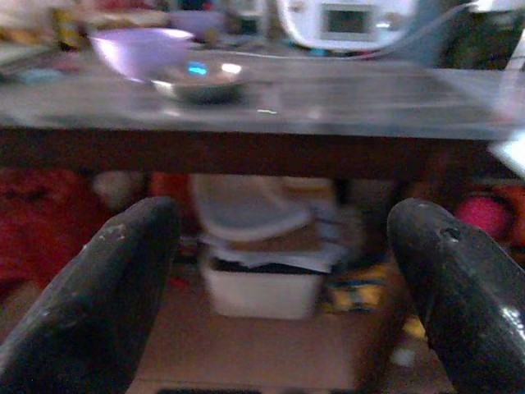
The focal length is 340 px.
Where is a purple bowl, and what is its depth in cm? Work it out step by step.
Pixel: (135, 52)
Edge pixels: (98, 54), (186, 54)
Size in the image = 186 − 98 = 88 px
Real size ≈ 12.2 cm
Depth = focal length × real size ÷ size in the image = 340 × 12.2 ÷ 88 = 47.1 cm
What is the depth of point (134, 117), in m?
0.391
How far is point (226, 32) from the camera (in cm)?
84.7
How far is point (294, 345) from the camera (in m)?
0.905
